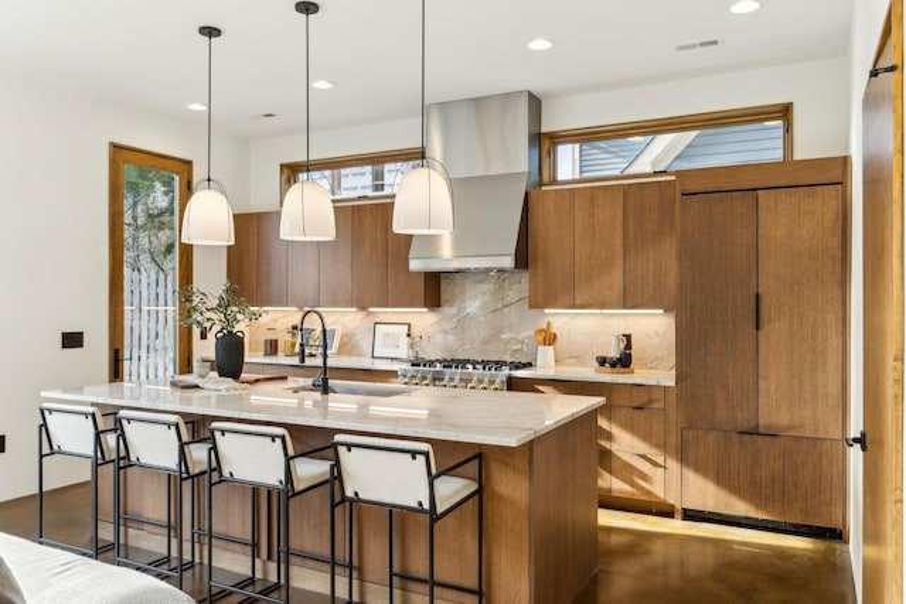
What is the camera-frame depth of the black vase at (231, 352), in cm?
400.4
